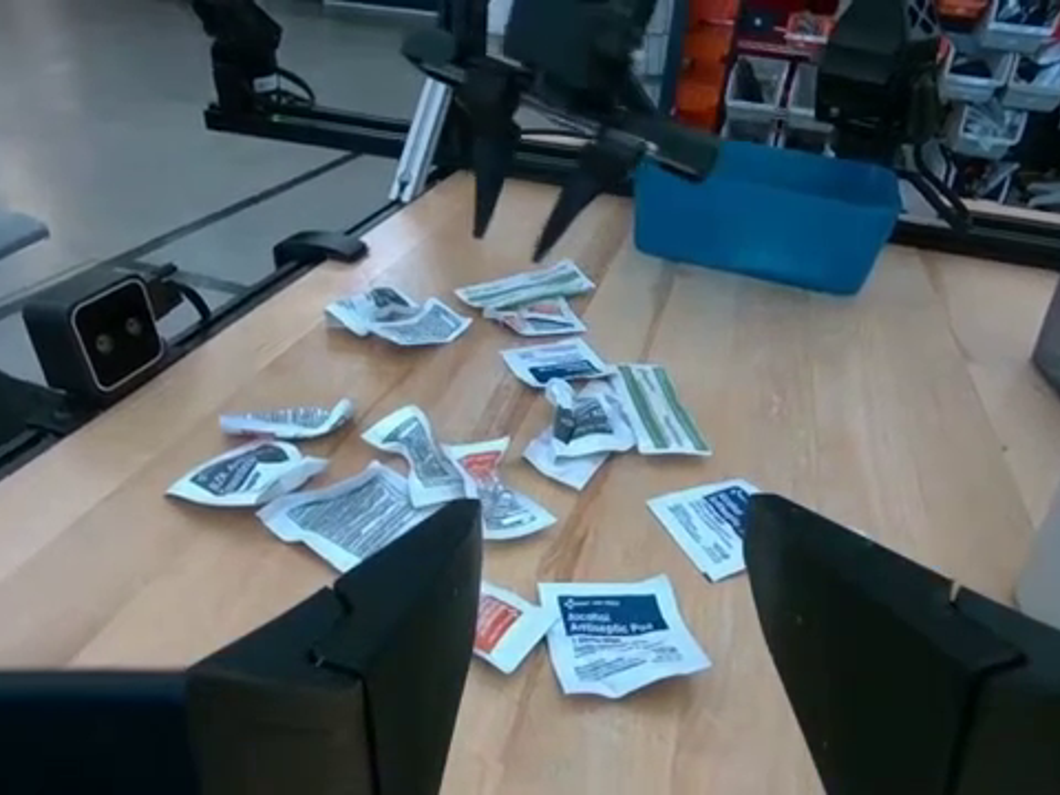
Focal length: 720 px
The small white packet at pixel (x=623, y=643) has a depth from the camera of 0.243 m.
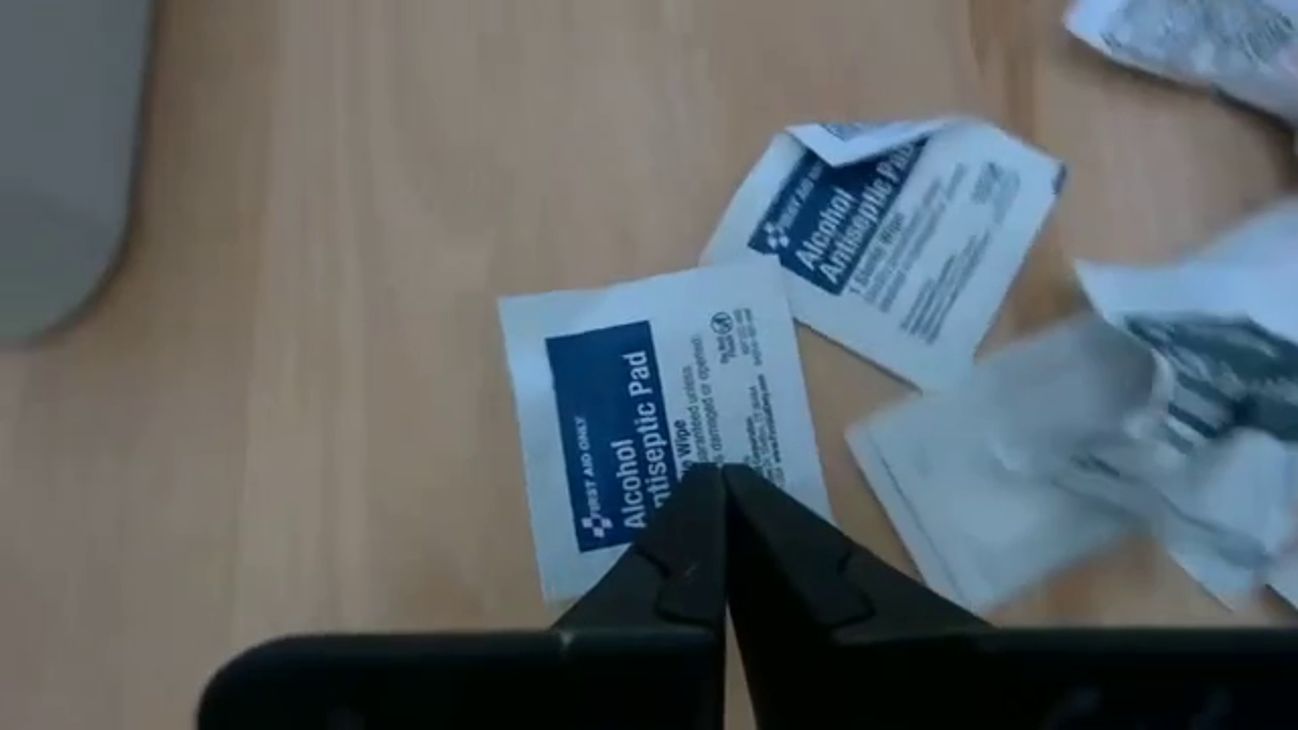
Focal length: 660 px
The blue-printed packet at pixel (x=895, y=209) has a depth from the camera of 0.122 m.
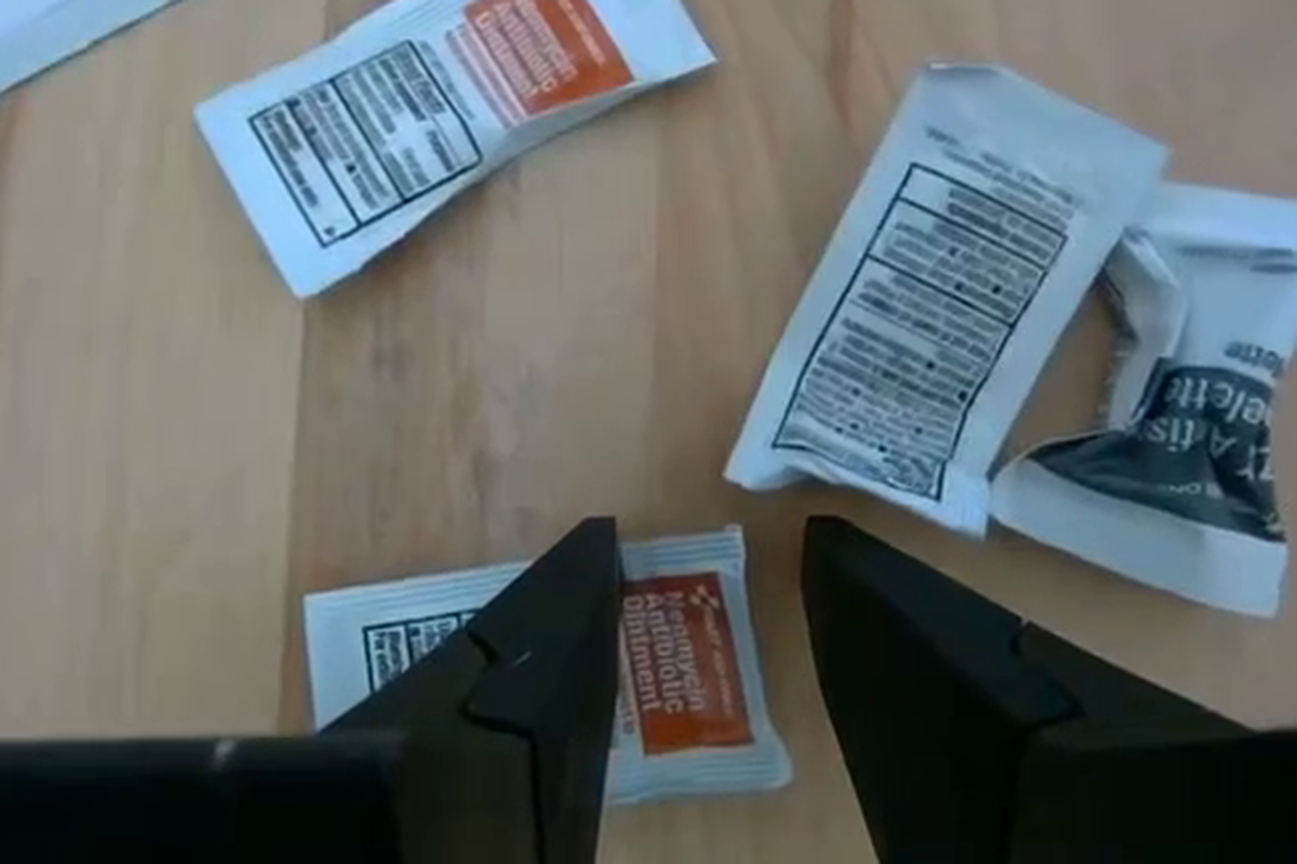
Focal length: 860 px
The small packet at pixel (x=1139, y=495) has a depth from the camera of 0.098 m.
